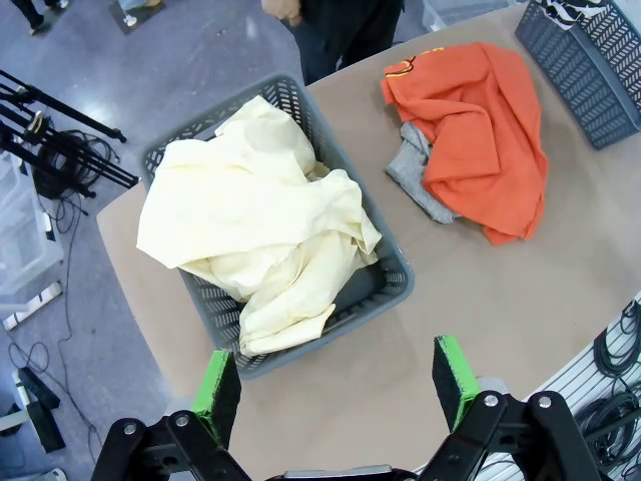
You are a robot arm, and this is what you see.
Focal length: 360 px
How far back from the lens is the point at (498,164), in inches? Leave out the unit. 17.6
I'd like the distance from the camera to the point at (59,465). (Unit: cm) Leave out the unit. 130.0
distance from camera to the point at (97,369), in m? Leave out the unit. 1.359
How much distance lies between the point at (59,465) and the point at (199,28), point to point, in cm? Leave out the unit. 240.5
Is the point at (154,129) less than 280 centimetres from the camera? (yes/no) yes
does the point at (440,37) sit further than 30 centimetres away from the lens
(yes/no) yes
